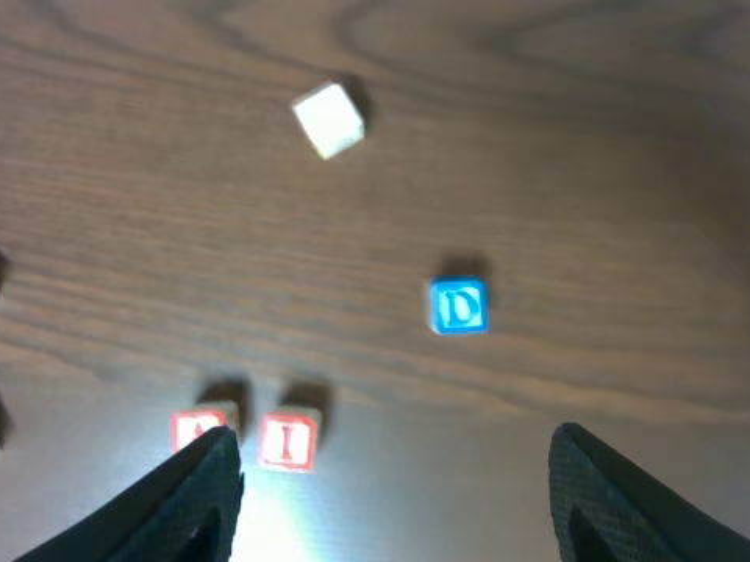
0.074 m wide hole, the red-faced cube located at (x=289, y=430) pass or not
yes
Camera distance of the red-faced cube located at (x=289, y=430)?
roughly 0.292 m
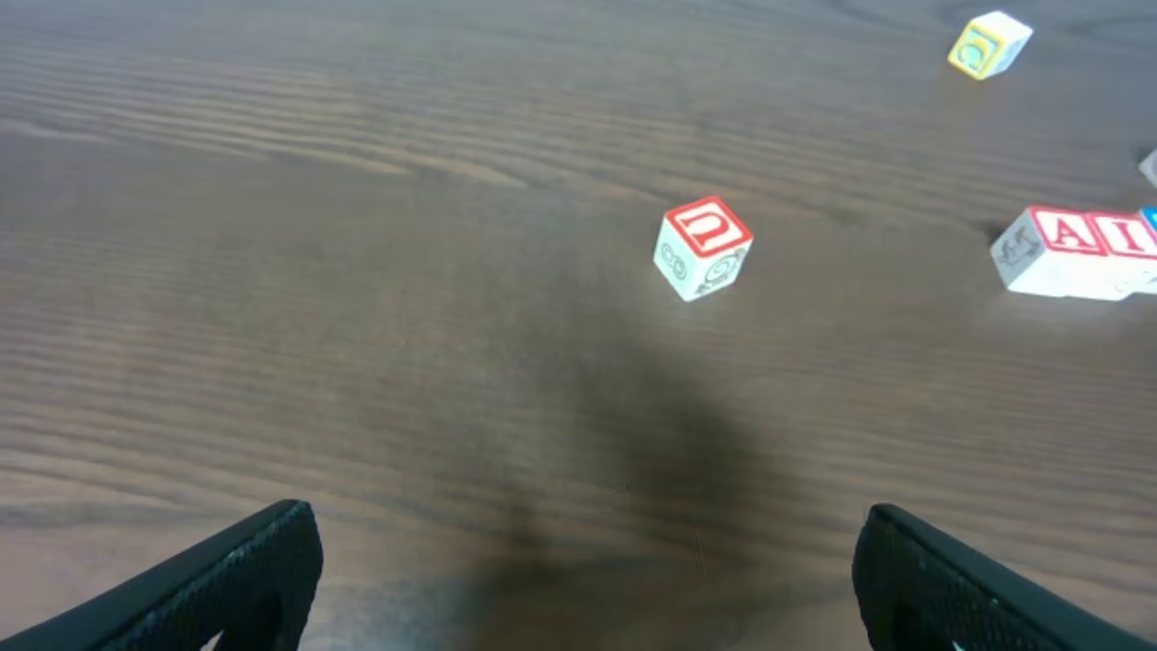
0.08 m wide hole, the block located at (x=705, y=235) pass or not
yes
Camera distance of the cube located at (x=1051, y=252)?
roughly 0.269 m
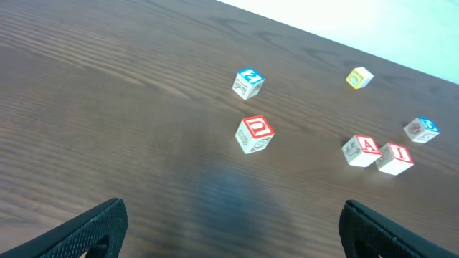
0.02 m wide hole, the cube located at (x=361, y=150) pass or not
no
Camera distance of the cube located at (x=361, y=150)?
roughly 0.294 m
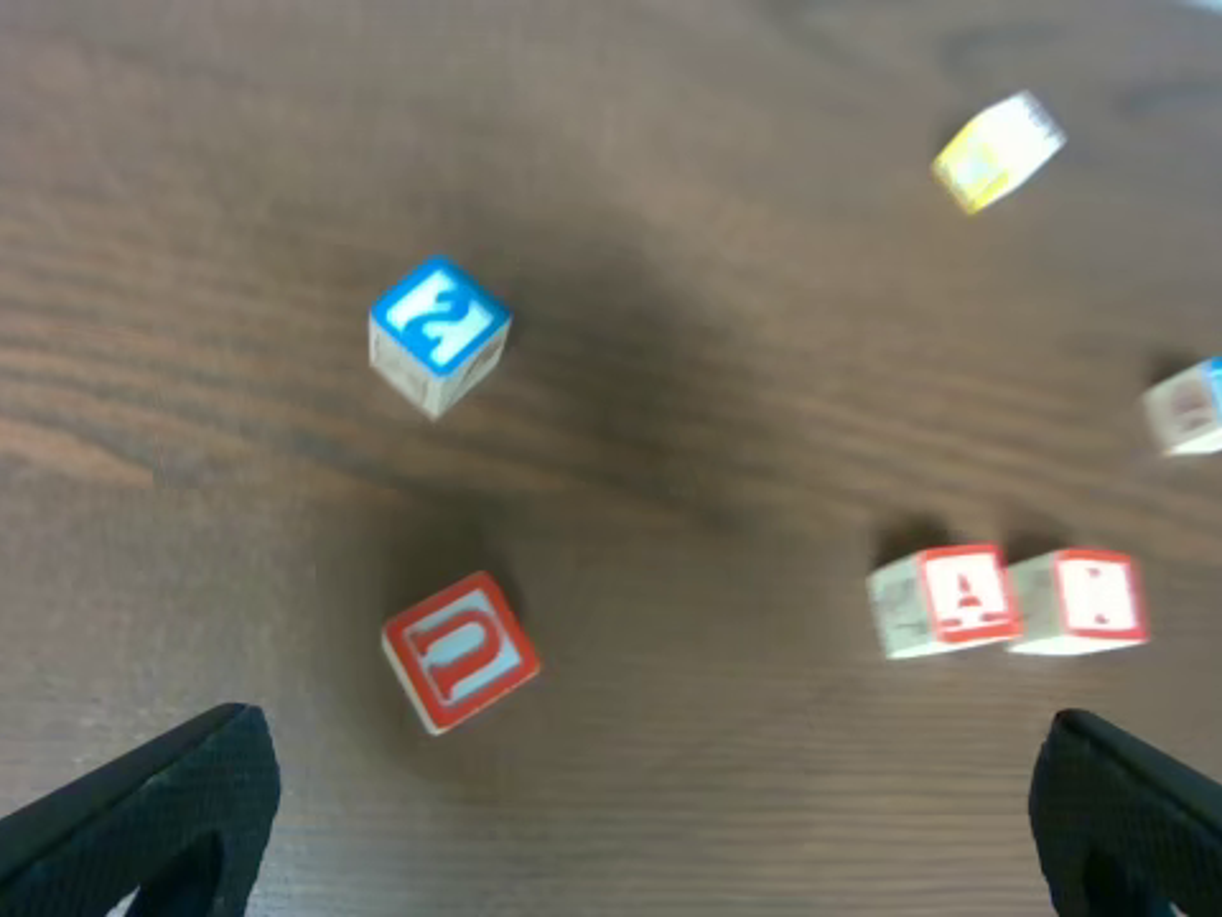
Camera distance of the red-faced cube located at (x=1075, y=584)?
roughly 0.271 m
